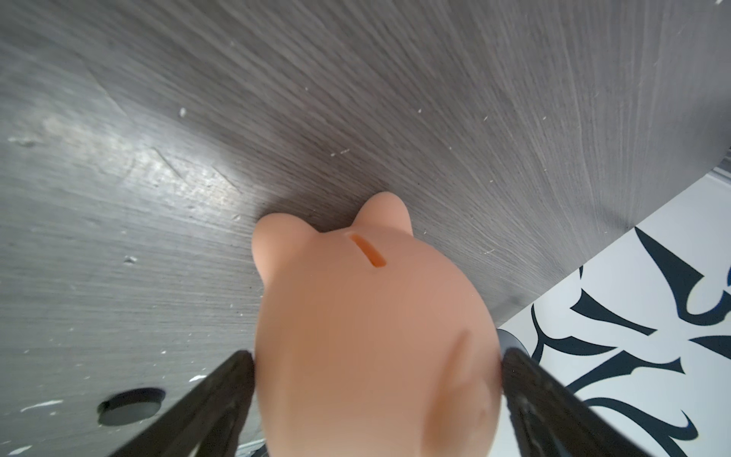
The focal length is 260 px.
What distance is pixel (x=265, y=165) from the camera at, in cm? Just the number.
10.7
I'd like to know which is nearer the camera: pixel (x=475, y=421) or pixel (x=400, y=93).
pixel (x=475, y=421)
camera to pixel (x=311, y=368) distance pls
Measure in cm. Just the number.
8.5
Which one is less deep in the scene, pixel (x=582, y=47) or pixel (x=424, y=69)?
pixel (x=424, y=69)
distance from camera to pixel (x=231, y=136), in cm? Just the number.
9.4
